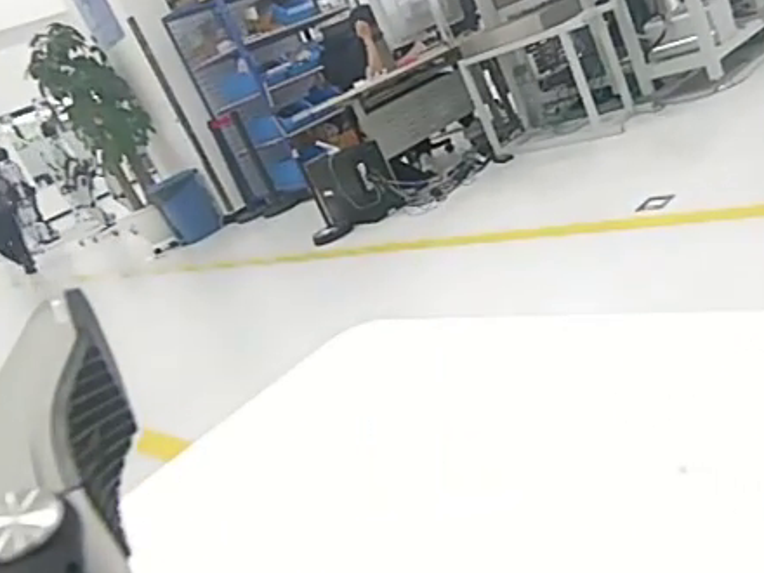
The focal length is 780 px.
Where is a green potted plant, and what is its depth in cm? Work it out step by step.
Position in the image: (89, 91)
Endpoints: (38, 35), (152, 170)
Size in the image = √((152 - 38)² + (170 - 35)²) = 177 px
True size ≈ 126.7 cm
Depth = focal length · true size / size in the image = 780 · 126.7 / 177 = 558.3 cm
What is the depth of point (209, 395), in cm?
283.4
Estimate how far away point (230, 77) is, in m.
5.485
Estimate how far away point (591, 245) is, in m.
2.759
